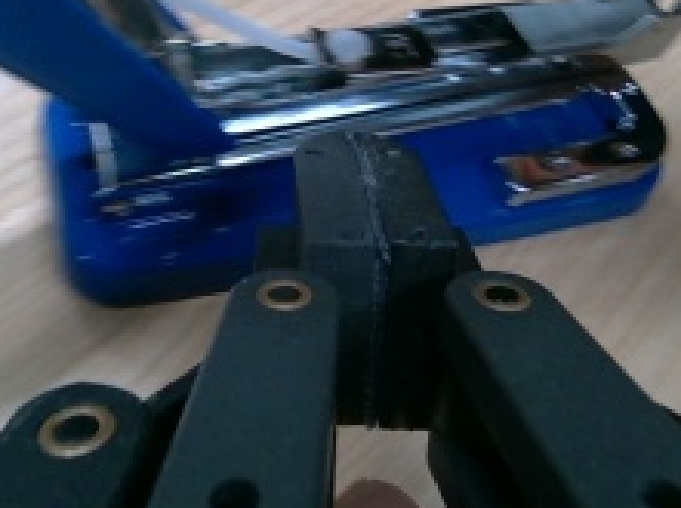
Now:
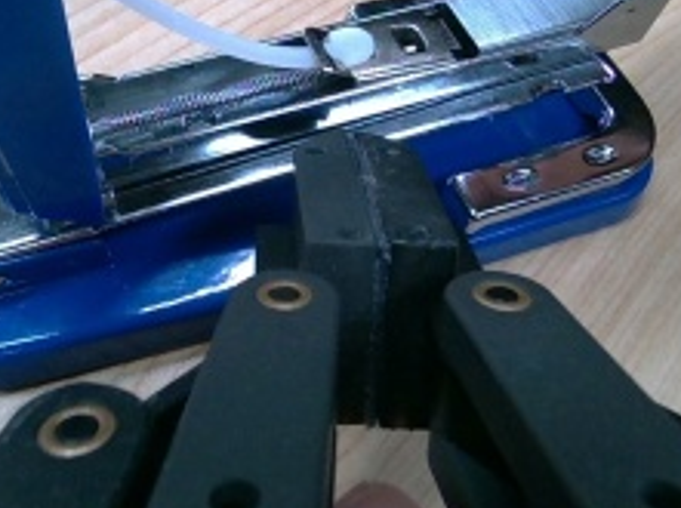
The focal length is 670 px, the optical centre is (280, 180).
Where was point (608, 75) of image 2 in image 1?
[627, 87]
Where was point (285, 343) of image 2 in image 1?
on the gripper
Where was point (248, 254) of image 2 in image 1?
hidden
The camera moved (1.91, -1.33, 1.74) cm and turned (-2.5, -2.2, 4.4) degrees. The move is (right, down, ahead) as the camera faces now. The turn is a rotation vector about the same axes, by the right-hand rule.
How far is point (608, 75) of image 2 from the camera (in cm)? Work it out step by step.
Same point in image 1: (627, 87)
Lens distortion: small
With the camera's turn undone = (627, 87) rotated by (2.5, 2.2, -4.4) degrees = (654, 27)
Disparity in y = 27 - 75 = -48 px
Pixels from centre = 27 - 180 = -153 px
Depth = (focal length · move down - pixels from centre · move ahead) / disparity = (670 · (-1.33) - (-153) · 1.74) / (-48) = (-891.1 - (-266.22)) / (-48) = -624.88 / (-48) = 13.0 cm
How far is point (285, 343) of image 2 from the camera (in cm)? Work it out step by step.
Same point in image 1: it moves with the camera, so can't triangulate
Estimated depth ≈ 4.9 cm
